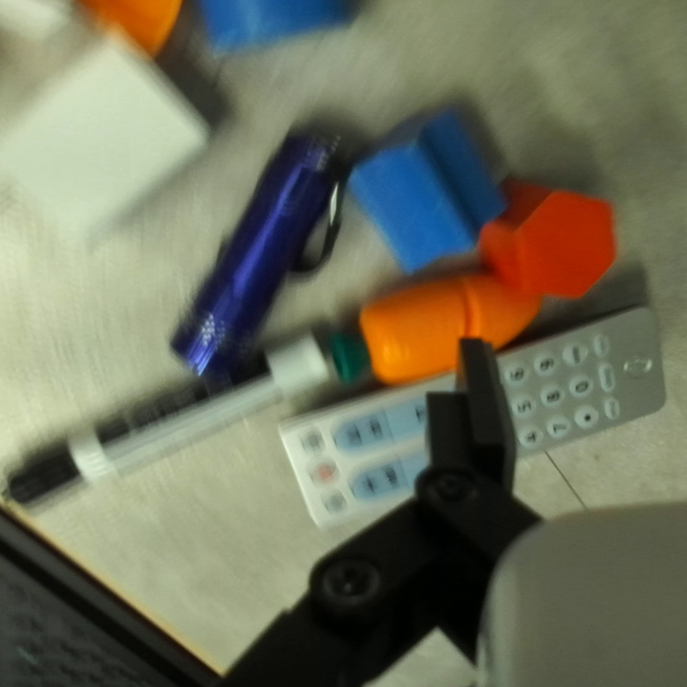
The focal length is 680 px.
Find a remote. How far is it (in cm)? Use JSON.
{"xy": [583, 382], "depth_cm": 26.7}
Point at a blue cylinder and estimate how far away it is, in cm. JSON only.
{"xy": [214, 337], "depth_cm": 22.3}
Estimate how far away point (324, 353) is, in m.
0.263
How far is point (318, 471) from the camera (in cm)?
25.8
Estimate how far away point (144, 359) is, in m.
0.246
